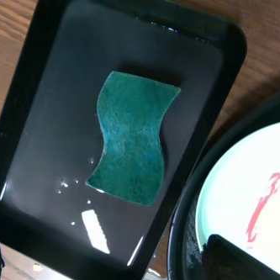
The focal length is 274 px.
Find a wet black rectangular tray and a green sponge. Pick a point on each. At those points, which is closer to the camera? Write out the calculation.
Wet black rectangular tray: pixel (41, 151), depth ≈ 30.2 cm
Green sponge: pixel (134, 138), depth ≈ 25.4 cm
Compare the depths: 25.4 < 30.2
Closer: green sponge
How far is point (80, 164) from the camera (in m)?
0.29
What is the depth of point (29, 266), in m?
0.32
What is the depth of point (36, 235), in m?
0.31
